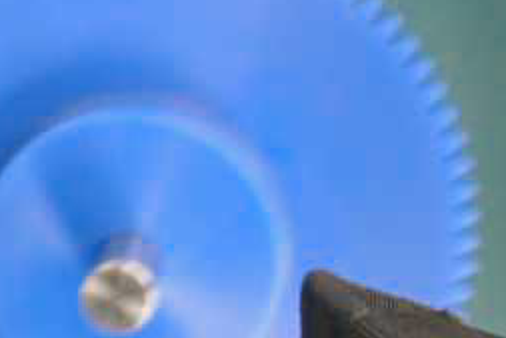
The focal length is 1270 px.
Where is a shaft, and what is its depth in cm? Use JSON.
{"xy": [119, 297], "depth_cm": 21.1}
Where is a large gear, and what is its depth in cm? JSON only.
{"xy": [145, 215], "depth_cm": 22.3}
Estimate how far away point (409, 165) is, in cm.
22.6
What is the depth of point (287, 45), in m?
0.222
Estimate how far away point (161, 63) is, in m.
0.225
